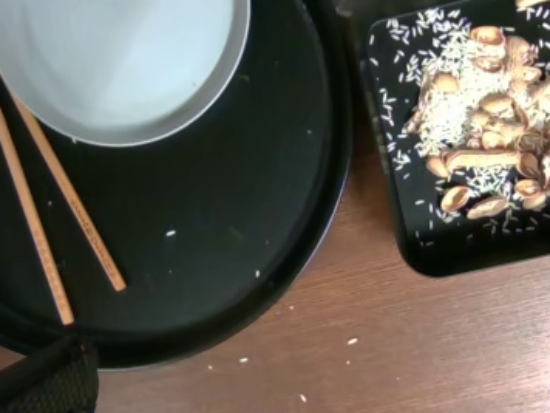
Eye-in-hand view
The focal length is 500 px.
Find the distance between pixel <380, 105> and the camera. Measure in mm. 345
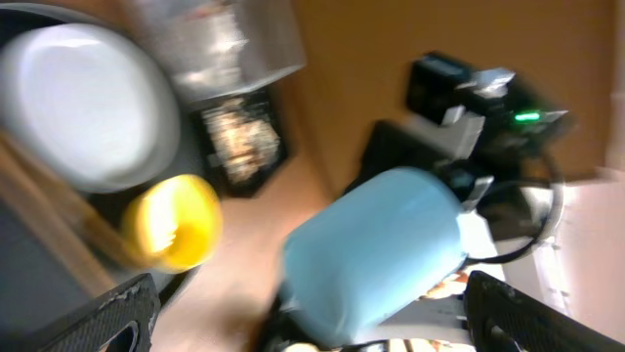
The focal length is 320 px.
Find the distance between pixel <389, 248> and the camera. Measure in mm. 167
